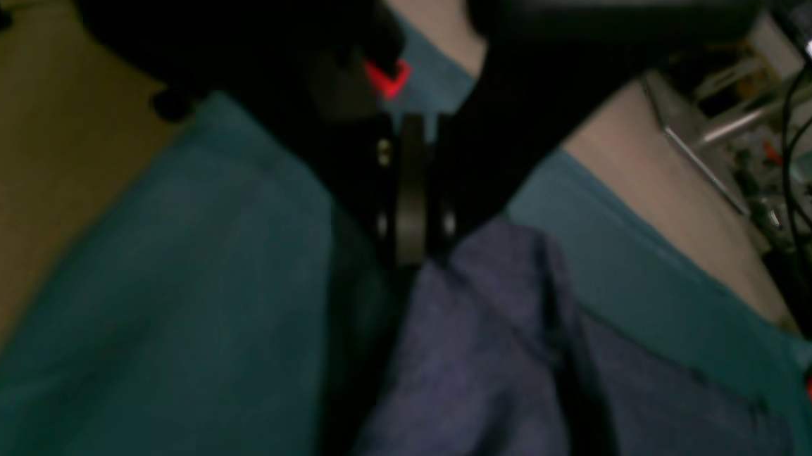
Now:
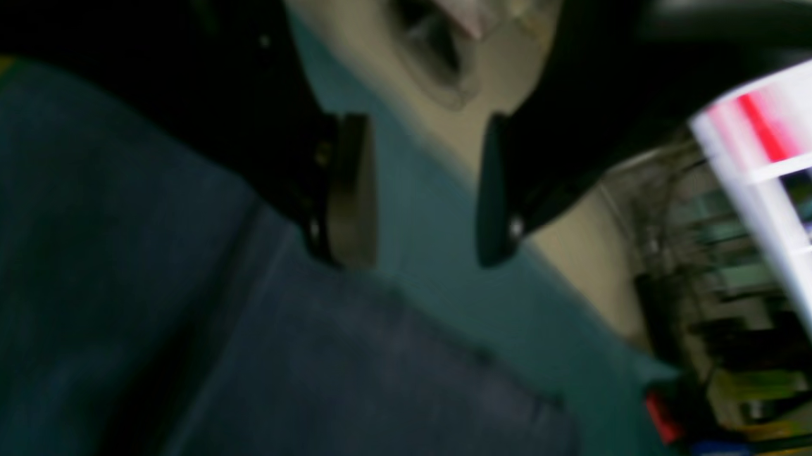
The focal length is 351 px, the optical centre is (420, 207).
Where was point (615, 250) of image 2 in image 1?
[734, 229]
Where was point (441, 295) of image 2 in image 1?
[583, 298]
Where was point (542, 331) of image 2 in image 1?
[695, 328]
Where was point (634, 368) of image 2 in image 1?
[792, 355]
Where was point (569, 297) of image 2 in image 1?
[709, 287]
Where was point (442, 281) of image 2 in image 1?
[577, 281]
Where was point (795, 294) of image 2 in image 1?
out of view
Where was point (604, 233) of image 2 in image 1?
[718, 212]
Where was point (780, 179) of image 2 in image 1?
out of view
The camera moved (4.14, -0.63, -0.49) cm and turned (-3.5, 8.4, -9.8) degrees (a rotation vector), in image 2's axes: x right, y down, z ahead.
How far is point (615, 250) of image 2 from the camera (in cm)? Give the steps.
In image 1: (734, 229)
Lens distortion: too large to triangulate
Depth ≈ 70.2 cm
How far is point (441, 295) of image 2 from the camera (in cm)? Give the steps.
In image 1: (583, 298)
Lens distortion: too large to triangulate
Depth ≈ 24.8 cm
